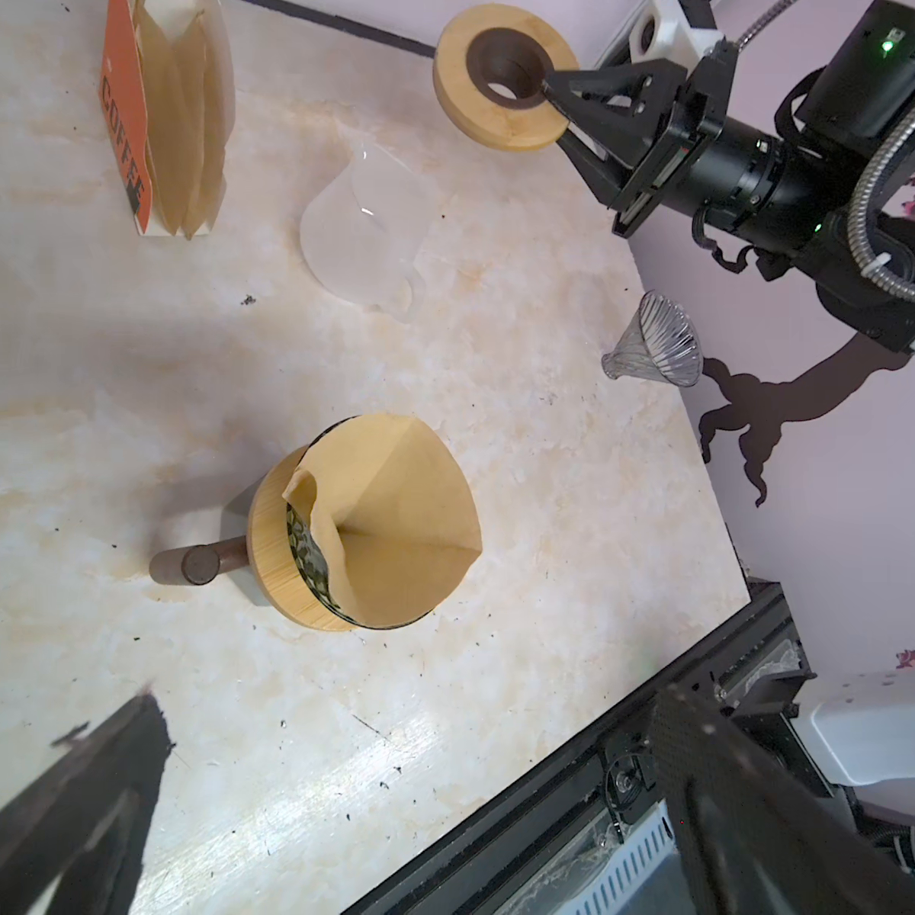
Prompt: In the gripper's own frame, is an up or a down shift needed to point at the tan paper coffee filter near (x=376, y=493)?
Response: down

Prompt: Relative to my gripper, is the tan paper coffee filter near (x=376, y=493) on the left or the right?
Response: left

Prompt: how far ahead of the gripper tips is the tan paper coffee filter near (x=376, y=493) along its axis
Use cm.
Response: 18.3

